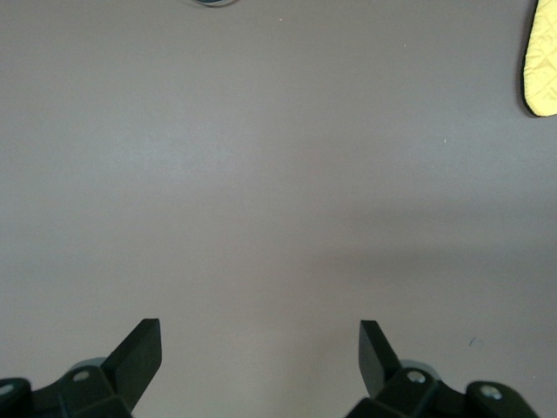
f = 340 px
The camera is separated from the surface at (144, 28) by 58.4 centimeters.
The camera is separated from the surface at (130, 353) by 12.2 centimeters.
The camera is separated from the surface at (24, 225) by 62.4 centimeters.
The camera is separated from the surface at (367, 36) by 57.9 centimeters.
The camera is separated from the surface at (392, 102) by 59.0 centimeters.
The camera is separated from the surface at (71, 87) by 59.6 centimeters.
